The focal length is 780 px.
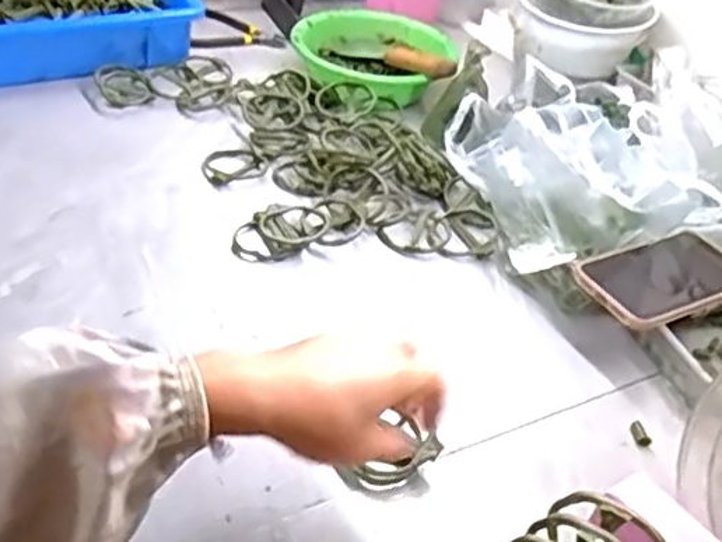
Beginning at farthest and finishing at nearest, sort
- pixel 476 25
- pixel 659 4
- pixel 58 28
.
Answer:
pixel 476 25 > pixel 659 4 > pixel 58 28

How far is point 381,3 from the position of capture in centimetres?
110.8

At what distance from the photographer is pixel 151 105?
901 millimetres

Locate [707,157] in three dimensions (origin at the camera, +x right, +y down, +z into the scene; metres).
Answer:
(0.330, -0.109, 0.782)

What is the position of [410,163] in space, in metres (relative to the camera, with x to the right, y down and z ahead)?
(0.047, -0.108, 0.787)

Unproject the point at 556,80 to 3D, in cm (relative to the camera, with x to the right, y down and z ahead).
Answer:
(20.0, -19.7, 83.1)

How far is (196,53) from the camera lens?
39.18 inches

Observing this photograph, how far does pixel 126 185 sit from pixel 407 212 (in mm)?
282

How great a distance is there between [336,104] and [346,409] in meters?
0.622

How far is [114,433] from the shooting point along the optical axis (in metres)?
0.324

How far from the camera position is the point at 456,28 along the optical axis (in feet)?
3.934

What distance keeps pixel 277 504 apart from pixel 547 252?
1.153 ft

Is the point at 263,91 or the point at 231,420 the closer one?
the point at 231,420

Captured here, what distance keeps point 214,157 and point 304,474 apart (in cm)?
40.9

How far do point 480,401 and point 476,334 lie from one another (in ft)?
0.243

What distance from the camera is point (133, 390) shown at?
33.3 centimetres

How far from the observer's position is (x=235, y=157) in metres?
0.832

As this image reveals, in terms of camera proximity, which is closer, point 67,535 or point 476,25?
point 67,535

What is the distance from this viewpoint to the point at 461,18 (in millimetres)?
1202

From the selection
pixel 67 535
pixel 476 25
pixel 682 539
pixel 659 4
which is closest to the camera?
pixel 67 535

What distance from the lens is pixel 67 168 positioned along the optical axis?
0.754 metres
